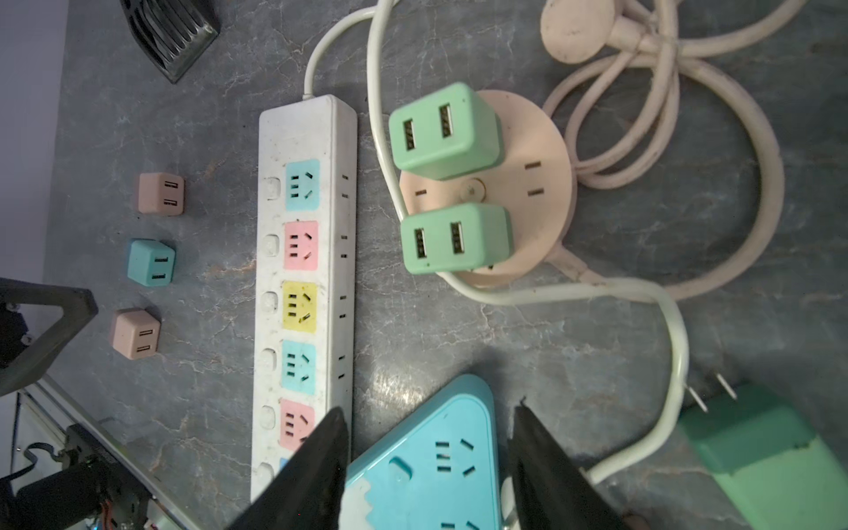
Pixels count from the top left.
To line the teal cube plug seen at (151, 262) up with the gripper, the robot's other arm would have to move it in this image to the right.
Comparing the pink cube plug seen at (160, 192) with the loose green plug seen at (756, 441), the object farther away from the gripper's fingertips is the pink cube plug.
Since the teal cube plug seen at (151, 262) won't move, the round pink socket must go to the left in the image to meet it.
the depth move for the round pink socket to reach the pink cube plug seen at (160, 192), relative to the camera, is farther
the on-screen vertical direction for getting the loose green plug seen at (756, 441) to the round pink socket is up
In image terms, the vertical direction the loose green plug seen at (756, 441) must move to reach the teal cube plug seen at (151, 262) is up.
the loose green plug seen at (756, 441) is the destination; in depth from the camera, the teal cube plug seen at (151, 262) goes closer
